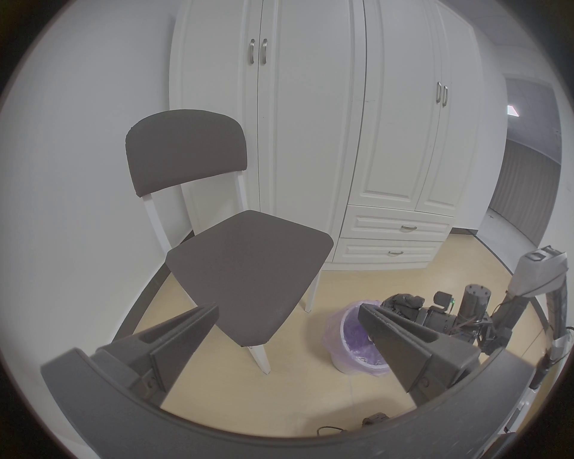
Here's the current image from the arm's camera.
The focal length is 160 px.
How far is point (271, 322) from where the picture was taken? -> About 0.242 metres
Could you work out the distance between point (201, 141) and point (346, 114)? -> About 0.514 metres
Point (234, 199) vs point (331, 153): how much deeper into the scene is the first? -> About 0.113 metres
What's the range from the camera to point (236, 362)? -> About 0.476 metres
Which one is less deep in the scene, point (201, 141) or point (297, 107)? -> Point (201, 141)
the camera and point (346, 114) less than 0.21 metres apart? -> Nope
distance from point (331, 153) to point (271, 322)? -> About 0.602 metres
